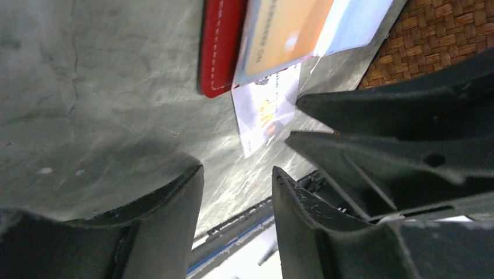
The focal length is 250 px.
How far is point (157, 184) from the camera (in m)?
0.131
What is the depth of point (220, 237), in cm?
28.7
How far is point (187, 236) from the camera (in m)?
0.127
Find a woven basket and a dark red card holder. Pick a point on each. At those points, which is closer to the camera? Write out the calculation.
Woven basket: pixel (441, 32), depth ~ 21.4 cm
Dark red card holder: pixel (223, 11), depth ~ 8.2 cm
Comparison: 8.2 < 21.4
Closer: dark red card holder
